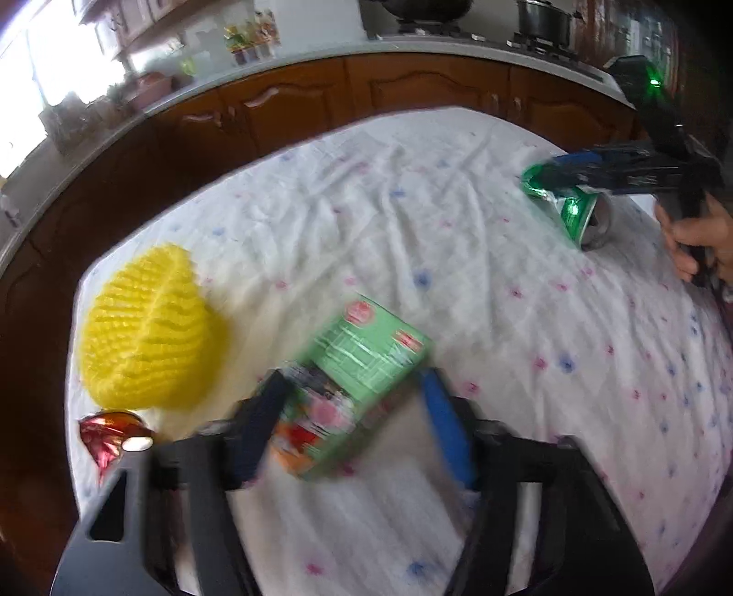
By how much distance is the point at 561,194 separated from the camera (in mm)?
169

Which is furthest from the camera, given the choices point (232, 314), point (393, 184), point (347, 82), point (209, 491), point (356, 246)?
point (347, 82)

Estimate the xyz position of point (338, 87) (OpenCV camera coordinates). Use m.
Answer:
(-0.043, -0.622, 0.653)

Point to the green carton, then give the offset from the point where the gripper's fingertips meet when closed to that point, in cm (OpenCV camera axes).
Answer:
[355,388], offset (0.1, 0.3, -1.3)

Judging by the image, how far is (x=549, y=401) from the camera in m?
0.122

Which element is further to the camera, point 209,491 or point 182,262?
point 182,262

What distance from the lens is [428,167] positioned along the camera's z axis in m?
0.261

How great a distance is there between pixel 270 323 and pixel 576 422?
0.652 ft

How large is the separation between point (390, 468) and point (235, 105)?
106.7 cm

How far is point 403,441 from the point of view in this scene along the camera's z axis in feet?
0.415

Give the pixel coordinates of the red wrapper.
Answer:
(111, 436)

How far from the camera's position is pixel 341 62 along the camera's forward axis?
58.1cm

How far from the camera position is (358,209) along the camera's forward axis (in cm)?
23.1

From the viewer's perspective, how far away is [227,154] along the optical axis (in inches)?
36.06

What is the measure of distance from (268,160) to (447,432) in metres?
0.353

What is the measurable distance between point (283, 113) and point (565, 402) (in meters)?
0.984

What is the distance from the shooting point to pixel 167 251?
16.1cm

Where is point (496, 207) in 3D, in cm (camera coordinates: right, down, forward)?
(12.6, -8.2, 21.5)

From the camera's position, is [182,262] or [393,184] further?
[393,184]

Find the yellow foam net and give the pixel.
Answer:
[152,331]
